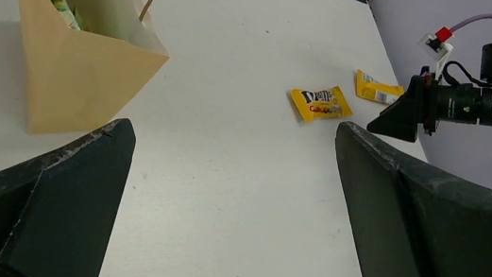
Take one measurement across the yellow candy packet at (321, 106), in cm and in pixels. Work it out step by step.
True size: about 5.0 cm
Opposite edges: (320, 91), (322, 117)
Apparent size = sqrt((322 - 320)^2 + (117 - 91)^2) = 26 px
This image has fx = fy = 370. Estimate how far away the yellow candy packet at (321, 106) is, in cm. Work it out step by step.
Distance = focal length * true size / apparent size = 370 * 5.0 / 26 = 71.2 cm
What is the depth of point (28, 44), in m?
0.362
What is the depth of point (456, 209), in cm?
6.4
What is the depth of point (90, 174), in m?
0.110
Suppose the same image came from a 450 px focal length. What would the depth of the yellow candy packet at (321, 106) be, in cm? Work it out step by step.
Distance = focal length * true size / apparent size = 450 * 5.0 / 26 = 86.5 cm
